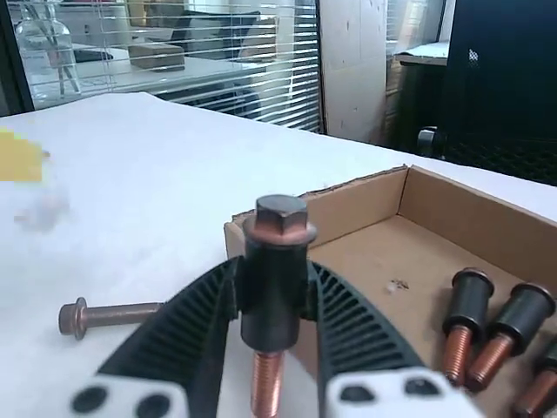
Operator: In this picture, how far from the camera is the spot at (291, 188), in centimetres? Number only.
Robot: 36.5
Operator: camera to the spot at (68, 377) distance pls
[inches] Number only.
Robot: 6.9
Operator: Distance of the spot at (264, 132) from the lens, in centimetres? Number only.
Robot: 51.5
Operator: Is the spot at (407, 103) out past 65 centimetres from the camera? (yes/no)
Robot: yes
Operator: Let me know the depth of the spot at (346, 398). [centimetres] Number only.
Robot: 7.2
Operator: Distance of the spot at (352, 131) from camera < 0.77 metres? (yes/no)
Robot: no
